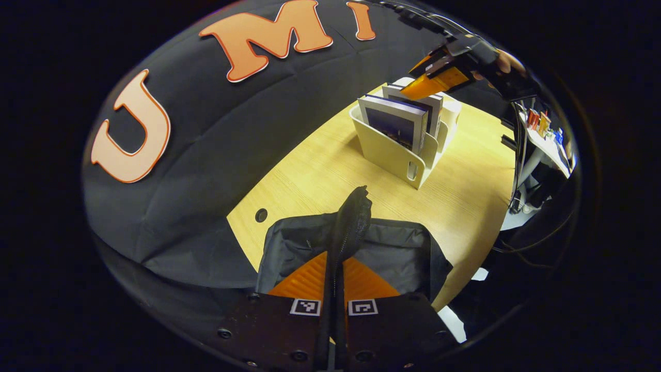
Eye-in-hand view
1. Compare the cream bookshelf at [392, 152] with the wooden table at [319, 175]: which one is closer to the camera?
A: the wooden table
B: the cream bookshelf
B
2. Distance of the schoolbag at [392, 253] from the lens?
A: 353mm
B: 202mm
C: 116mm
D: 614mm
A
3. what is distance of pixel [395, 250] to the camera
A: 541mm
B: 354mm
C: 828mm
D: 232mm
B
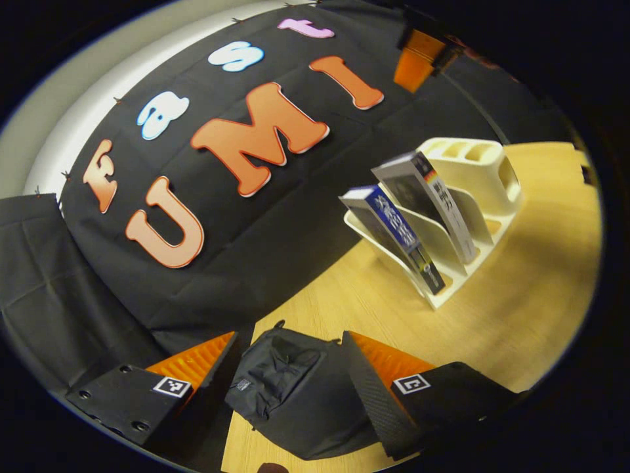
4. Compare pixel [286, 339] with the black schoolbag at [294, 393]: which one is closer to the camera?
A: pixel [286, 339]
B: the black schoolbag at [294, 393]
B
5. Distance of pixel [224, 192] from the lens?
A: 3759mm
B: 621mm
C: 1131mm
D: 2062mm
B
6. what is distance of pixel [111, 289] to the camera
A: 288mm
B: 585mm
B
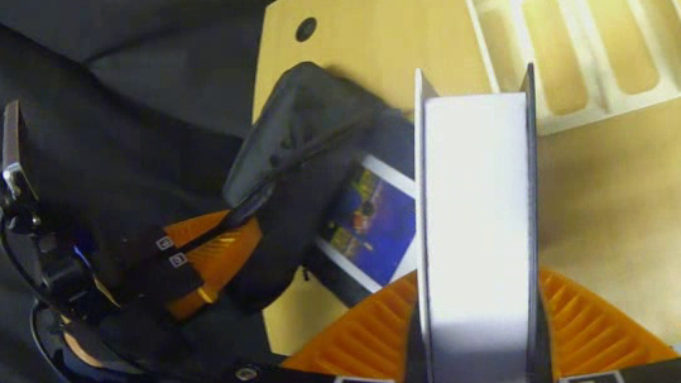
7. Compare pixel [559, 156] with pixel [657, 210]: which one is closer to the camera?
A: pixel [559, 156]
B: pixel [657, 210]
B
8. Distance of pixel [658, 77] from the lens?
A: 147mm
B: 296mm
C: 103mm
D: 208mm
B
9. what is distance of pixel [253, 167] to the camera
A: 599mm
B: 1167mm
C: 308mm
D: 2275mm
A
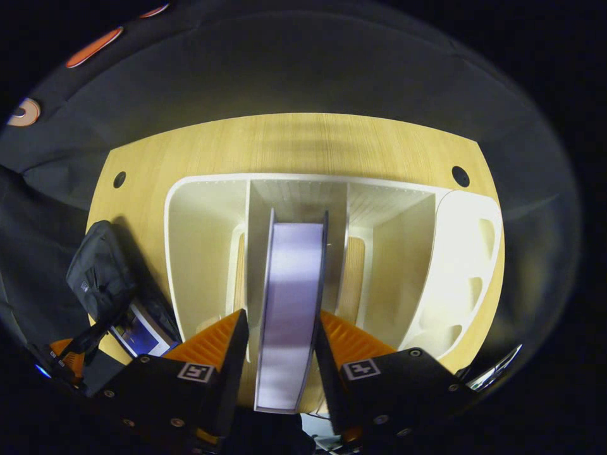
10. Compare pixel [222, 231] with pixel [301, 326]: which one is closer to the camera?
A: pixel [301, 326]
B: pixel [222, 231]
A
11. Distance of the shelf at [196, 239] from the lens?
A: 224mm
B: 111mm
A
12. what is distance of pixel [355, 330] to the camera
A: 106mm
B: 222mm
A
